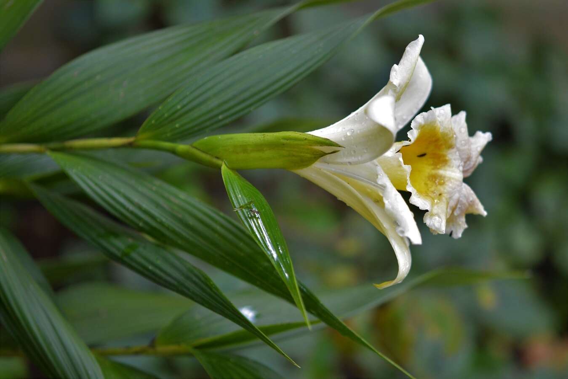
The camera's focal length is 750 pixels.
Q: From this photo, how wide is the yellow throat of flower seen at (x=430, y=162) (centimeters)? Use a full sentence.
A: The real-world width of the yellow throat of flower seen at (x=430, y=162) is close to 2.1 centimeters.
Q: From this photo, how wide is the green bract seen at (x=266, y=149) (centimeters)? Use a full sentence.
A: The green bract seen at (x=266, y=149) has a width of 1.2 centimeters.
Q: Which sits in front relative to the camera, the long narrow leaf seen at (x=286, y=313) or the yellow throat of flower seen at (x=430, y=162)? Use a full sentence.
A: Between the long narrow leaf seen at (x=286, y=313) and the yellow throat of flower seen at (x=430, y=162), the lens is nearest to the yellow throat of flower.
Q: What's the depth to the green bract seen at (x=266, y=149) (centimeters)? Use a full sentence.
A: The distance between the lens and the green bract seen at (x=266, y=149) is 26.7 centimeters.
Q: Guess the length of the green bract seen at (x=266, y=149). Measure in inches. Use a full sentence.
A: The longest side of the green bract seen at (x=266, y=149) is approximately 2.0 inches.
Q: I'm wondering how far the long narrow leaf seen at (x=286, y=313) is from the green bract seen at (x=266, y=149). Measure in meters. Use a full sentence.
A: Measured in 3D, the distance from the green bract seen at (x=266, y=149) to the long narrow leaf seen at (x=286, y=313) is 0.104 meters.
